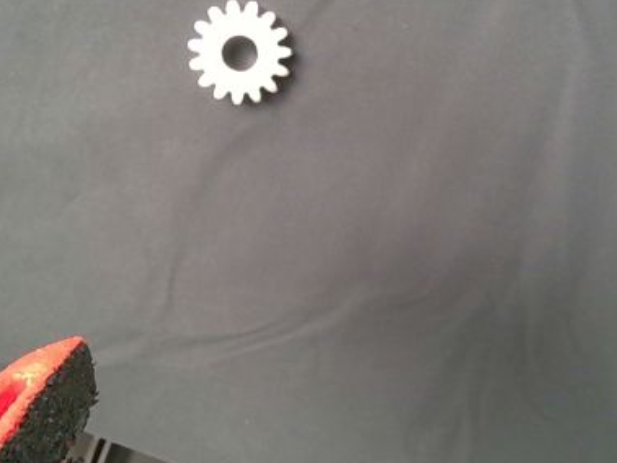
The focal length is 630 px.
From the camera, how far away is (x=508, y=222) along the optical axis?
0.295 metres

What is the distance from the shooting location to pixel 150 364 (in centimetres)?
32.0

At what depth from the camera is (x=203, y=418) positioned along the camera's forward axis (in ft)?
1.074

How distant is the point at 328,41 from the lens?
10.87 inches

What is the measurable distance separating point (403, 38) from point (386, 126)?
0.130 feet

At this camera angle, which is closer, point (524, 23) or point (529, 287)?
point (524, 23)

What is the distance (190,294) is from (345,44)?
0.456 feet

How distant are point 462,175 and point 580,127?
0.191 ft

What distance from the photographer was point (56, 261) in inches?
12.07

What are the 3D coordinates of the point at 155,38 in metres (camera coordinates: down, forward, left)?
(-0.085, 0.277, 0.067)

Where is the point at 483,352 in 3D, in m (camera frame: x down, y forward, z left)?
(0.061, 0.313, -0.088)

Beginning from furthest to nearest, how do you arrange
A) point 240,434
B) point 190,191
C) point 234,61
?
point 240,434 > point 190,191 > point 234,61

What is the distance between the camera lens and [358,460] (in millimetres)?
332

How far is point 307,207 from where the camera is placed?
0.297 m

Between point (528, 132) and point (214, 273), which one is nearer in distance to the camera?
point (528, 132)

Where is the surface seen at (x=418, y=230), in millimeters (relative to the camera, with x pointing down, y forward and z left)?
(0, 298, -52)

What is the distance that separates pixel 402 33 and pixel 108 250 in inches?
6.68

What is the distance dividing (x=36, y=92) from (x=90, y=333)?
11.8 centimetres

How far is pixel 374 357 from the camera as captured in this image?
31.6cm

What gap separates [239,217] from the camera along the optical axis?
299 mm

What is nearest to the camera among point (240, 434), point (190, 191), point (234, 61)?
point (234, 61)

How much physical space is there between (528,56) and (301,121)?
0.106 metres

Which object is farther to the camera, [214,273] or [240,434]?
[240,434]
